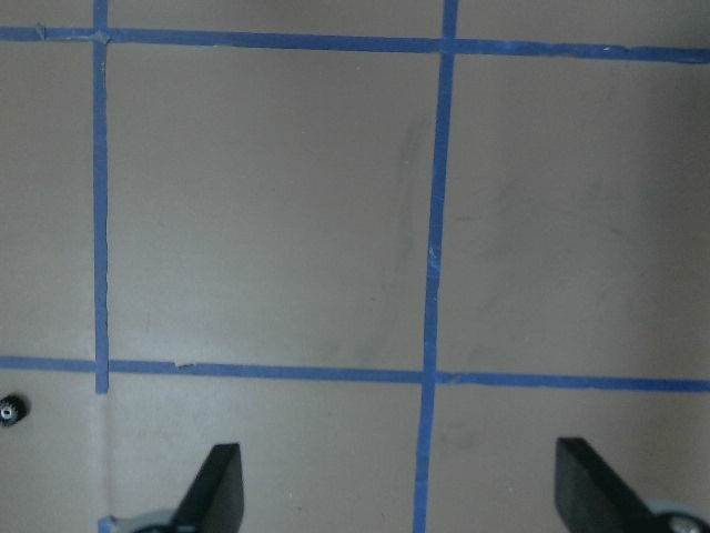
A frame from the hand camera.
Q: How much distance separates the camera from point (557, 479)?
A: 145 millimetres.
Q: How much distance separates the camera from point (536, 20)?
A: 359 millimetres.
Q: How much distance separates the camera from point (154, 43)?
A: 362 millimetres.
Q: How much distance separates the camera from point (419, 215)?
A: 376 millimetres.
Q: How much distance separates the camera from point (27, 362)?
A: 390 millimetres.
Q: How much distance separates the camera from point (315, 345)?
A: 387 millimetres.
